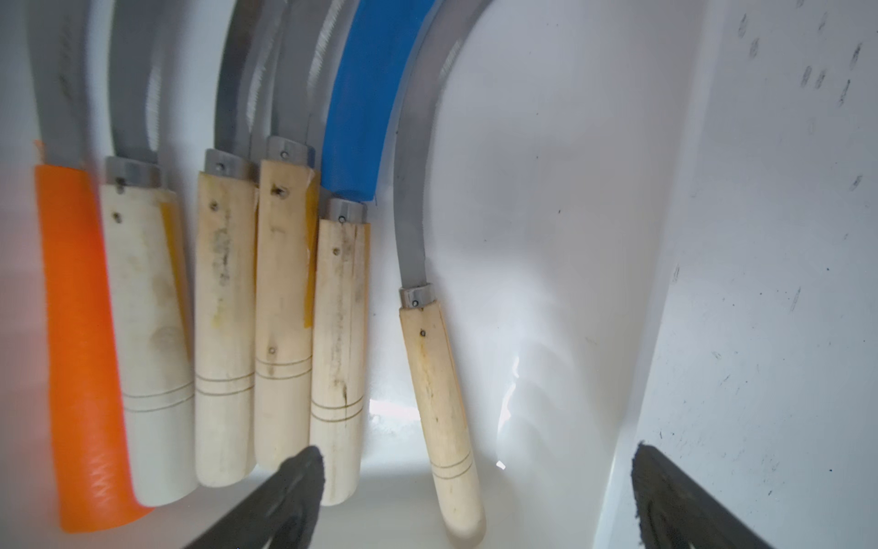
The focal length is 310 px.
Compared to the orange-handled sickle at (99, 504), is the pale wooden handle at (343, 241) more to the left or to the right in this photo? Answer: right
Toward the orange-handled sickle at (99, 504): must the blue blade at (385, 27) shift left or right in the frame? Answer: left
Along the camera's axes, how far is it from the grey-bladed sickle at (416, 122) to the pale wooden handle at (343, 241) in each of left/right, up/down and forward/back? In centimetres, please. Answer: 3.1 left, 5.3 down, 0.9 back
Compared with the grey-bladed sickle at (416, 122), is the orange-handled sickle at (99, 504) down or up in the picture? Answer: down
